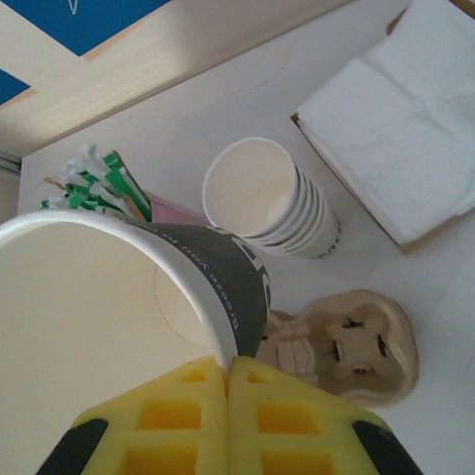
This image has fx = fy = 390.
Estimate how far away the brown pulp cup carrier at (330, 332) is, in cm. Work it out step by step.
True size ≈ 15.0 cm
Edges: (277, 311), (418, 368)
Size in pixels = √((418 − 277)² + (368 − 311)²) = 152 px
Distance from the camera = focal length × true size ÷ size in pixels = 390 × 15.0 ÷ 152 = 38.5 cm
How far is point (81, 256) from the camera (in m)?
0.133
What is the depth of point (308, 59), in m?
0.547
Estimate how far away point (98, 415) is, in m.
0.065
